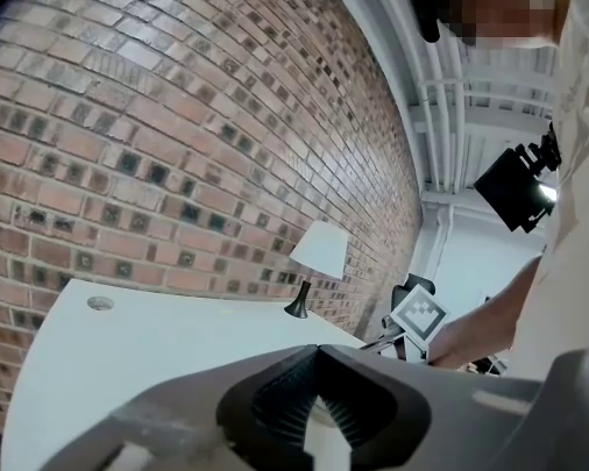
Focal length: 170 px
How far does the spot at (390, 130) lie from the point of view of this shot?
About 112 centimeters.
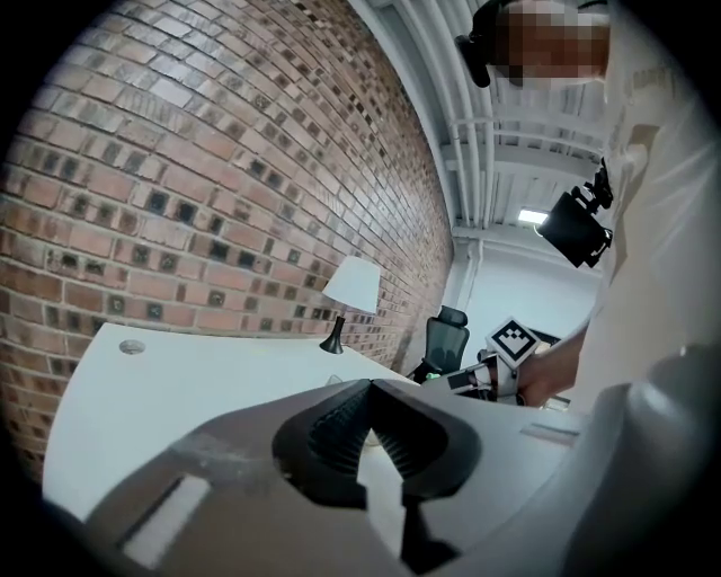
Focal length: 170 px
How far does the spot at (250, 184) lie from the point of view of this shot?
About 36 centimeters.
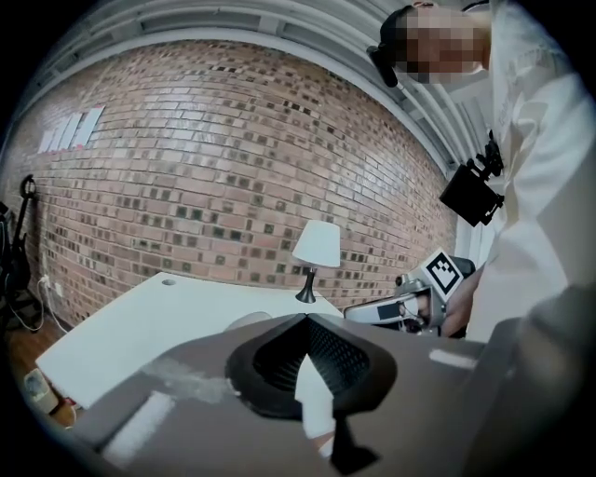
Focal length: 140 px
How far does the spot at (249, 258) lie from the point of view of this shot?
About 63 centimeters.
